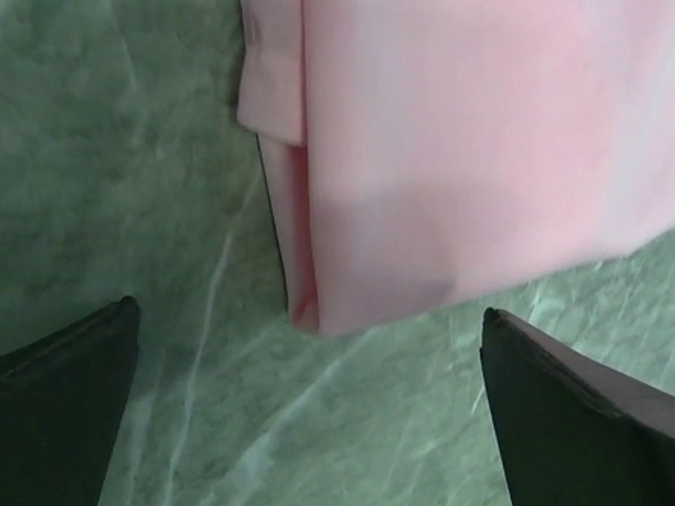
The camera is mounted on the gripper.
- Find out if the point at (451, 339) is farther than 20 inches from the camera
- No
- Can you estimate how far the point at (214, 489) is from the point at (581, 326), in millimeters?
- Best guess: 181 millimeters.
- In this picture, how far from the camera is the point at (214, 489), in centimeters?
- 18 centimeters.
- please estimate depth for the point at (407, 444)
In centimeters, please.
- Roughly 23 centimeters from the viewpoint.
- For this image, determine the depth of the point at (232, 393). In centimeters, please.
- 18 centimeters.
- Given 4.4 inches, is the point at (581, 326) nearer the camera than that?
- No
